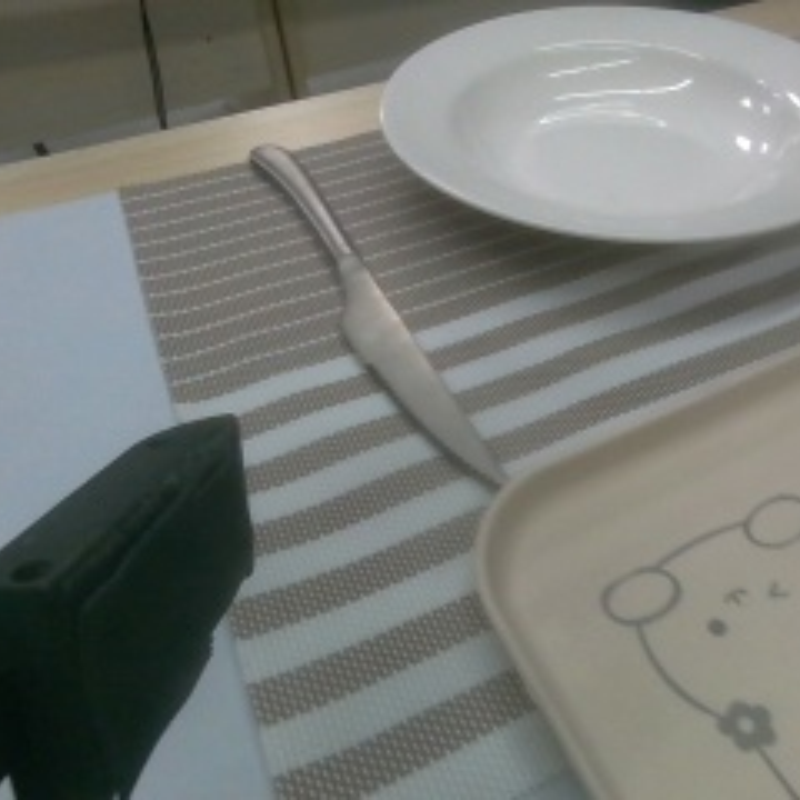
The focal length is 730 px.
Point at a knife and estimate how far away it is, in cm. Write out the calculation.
Location: (395, 351)
Edge pixels: (346, 336), (391, 307)
Apparent span = √((391 - 346)² + (336 - 307)²) = 54 px
Real span ≈ 2.0 cm
Distance from the camera = focal length · real span / apparent span = 730 · 2.0 / 54 = 27.0 cm
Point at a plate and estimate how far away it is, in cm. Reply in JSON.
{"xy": [638, 115], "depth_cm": 35.6}
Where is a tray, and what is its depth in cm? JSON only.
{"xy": [788, 485], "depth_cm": 20.9}
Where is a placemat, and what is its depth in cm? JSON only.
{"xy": [338, 551], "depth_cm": 19.7}
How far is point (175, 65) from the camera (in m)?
1.169
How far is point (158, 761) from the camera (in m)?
0.160
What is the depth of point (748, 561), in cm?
19.2
